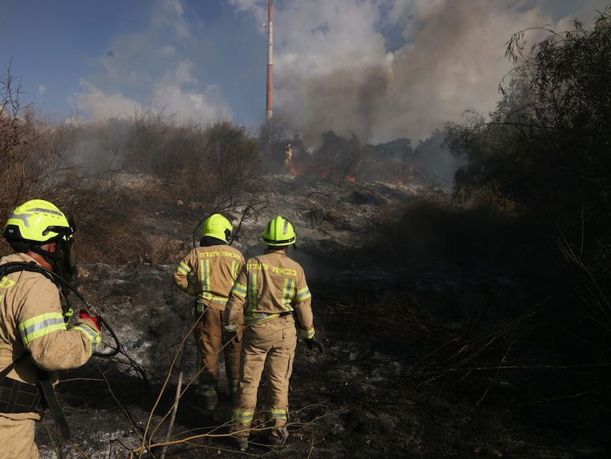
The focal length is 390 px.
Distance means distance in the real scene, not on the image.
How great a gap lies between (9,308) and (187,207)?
9.11 meters

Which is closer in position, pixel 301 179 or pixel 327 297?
pixel 327 297

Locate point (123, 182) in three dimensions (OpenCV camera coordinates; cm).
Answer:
(-519, -135, 1123)

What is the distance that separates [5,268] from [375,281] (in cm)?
738

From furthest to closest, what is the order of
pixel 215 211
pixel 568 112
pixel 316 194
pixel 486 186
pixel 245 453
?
pixel 316 194 → pixel 486 186 → pixel 215 211 → pixel 568 112 → pixel 245 453

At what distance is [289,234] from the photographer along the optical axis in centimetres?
332

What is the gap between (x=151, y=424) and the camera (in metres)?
3.54

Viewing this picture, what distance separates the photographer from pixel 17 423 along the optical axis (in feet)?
5.75

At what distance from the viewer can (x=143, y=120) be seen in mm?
14357

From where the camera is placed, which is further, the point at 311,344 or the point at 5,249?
the point at 5,249

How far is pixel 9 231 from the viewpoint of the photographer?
1.80 metres

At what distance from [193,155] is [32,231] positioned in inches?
476

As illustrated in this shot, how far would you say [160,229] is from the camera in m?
8.82

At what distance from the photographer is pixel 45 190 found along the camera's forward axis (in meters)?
6.02

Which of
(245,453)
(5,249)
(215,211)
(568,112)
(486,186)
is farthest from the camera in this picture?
(486,186)

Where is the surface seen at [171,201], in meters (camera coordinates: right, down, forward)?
(-3.64, -0.75, 10.64)

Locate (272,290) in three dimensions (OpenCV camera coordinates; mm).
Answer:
(-268, 498, 3201)

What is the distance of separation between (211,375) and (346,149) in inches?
789

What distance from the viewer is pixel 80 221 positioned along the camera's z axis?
6.91 meters

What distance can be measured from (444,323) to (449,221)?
566cm

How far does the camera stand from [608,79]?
20.9 feet

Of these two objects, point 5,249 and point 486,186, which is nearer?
point 5,249

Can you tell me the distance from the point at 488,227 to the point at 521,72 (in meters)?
4.22
